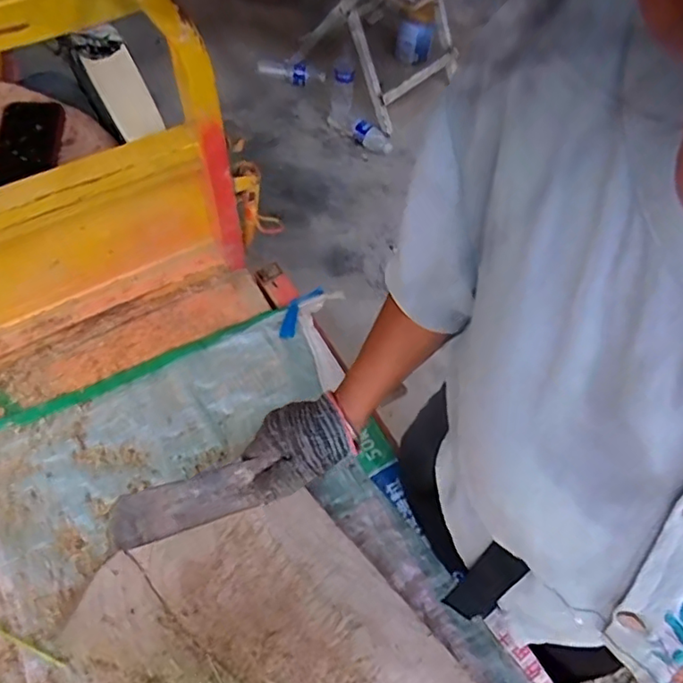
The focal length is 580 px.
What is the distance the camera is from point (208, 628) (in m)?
0.631

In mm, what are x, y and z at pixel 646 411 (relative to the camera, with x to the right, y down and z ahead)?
(130, 30, 248)

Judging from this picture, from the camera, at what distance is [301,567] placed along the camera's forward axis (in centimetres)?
66.2

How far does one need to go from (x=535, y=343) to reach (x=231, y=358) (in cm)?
59.3

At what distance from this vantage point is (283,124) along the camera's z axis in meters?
1.772

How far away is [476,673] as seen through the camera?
0.657m

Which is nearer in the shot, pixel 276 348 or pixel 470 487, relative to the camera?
pixel 470 487

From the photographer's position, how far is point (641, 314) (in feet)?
0.782

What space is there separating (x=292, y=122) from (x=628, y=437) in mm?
1709

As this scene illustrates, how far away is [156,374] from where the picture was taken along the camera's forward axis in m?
0.808

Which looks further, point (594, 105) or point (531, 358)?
point (531, 358)

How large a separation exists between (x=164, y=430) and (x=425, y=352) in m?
0.399

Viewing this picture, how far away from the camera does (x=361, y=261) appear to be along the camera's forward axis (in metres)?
1.592

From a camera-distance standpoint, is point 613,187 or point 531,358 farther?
point 531,358

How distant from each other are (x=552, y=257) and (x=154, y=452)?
622 millimetres

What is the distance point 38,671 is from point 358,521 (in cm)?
39.1

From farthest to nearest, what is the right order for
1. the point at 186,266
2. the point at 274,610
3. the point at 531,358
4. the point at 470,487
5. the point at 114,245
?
the point at 186,266, the point at 114,245, the point at 274,610, the point at 470,487, the point at 531,358

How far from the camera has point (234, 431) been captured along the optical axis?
780 mm

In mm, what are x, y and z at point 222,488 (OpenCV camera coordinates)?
(-114, 140, 556)

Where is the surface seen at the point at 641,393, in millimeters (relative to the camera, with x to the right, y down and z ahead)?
(128, 22, 248)

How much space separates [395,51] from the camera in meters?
1.878

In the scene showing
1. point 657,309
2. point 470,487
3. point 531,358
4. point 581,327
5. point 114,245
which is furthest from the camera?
point 114,245

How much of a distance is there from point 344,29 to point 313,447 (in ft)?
5.495
